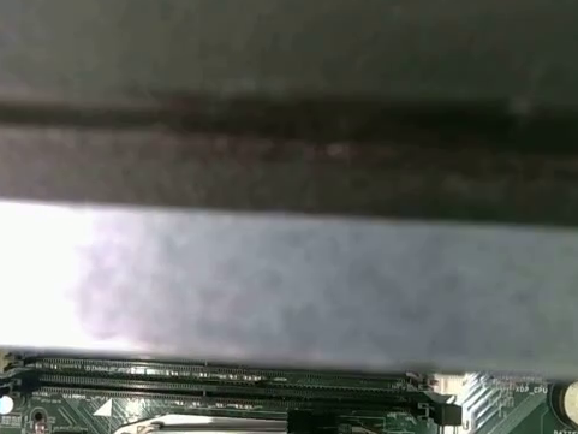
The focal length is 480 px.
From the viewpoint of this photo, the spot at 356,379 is 16 centimetres away.
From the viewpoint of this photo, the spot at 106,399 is 16 centimetres away.
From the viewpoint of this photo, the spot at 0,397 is 15 centimetres away.
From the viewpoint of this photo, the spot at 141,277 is 6 centimetres away.
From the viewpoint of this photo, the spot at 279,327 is 6 centimetres away.
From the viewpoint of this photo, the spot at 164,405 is 16 centimetres away.
